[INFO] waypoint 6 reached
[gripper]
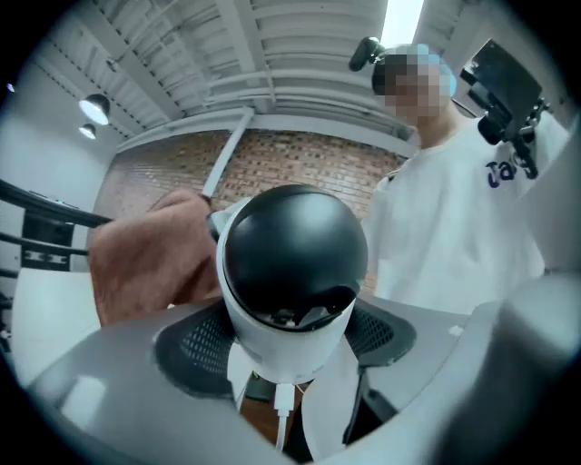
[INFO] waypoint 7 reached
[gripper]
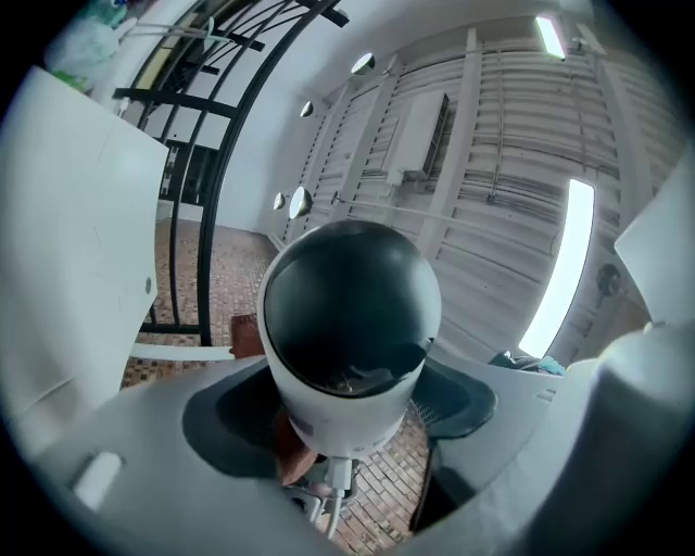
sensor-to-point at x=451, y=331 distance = 1.56 m.
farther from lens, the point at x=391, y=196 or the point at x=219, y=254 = The point at x=219, y=254.
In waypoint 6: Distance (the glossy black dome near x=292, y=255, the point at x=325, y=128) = 1.71 m.
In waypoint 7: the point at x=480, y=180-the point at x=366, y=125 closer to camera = The point at x=480, y=180.
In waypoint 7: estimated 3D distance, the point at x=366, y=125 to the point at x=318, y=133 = 3.72 m.
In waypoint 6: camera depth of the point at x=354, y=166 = 1.17 m.
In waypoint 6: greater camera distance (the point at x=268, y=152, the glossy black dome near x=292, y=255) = The point at x=268, y=152.
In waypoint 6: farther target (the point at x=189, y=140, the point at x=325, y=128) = The point at x=189, y=140.
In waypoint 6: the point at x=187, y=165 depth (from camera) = 1.43 m.
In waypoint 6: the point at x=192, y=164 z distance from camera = 1.42 m.
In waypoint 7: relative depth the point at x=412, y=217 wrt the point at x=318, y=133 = -2.89 m.
